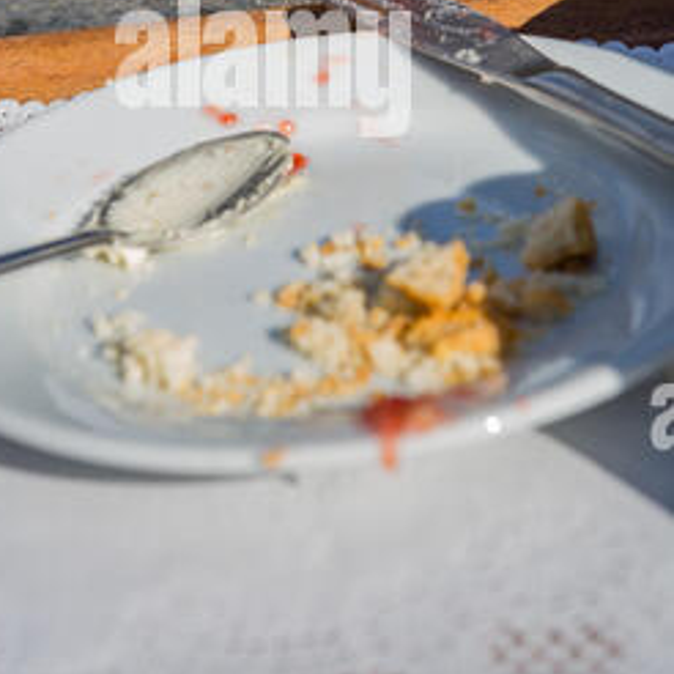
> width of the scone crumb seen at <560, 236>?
Close to 16 millimetres.
